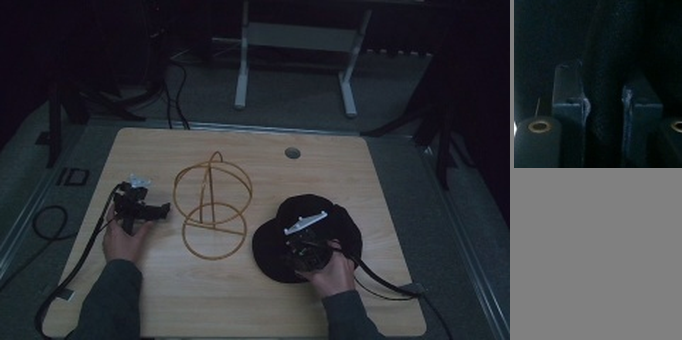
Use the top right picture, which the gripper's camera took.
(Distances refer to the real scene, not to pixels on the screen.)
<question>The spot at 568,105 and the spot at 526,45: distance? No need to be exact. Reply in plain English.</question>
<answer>roughly 8 centimetres</answer>
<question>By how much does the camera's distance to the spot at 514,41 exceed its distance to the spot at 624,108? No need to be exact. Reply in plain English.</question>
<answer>7 centimetres, approximately.</answer>
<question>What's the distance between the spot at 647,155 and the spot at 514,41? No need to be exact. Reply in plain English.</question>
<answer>I get 10 centimetres.</answer>
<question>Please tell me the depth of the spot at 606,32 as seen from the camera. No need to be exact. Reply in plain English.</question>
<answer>Estimated at 9 centimetres.</answer>
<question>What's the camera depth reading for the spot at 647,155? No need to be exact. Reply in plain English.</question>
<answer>8 centimetres or so.</answer>
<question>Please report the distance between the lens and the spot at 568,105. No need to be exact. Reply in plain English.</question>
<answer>I'd say 8 centimetres.</answer>
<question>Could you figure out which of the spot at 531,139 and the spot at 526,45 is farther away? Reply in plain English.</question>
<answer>That's the spot at 526,45.</answer>
